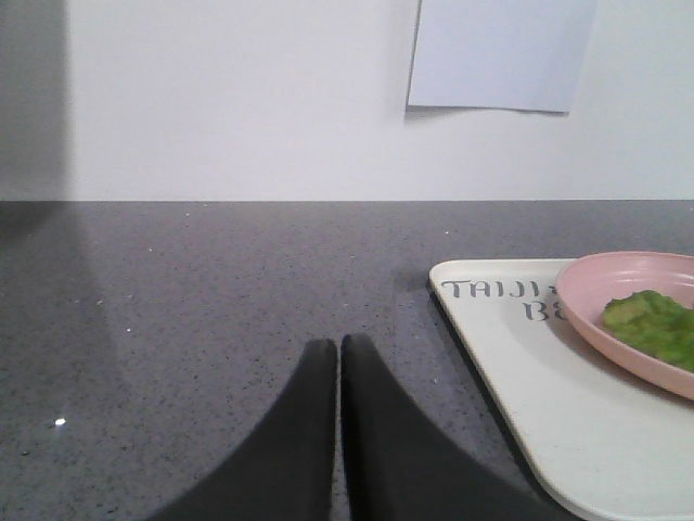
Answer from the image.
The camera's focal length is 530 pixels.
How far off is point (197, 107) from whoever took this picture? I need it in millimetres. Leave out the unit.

616

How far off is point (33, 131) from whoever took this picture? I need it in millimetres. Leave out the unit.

606

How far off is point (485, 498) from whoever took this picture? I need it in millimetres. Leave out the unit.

61

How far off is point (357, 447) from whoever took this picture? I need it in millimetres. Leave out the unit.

79

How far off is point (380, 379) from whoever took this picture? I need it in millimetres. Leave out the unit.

94

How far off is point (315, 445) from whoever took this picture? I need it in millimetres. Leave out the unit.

74

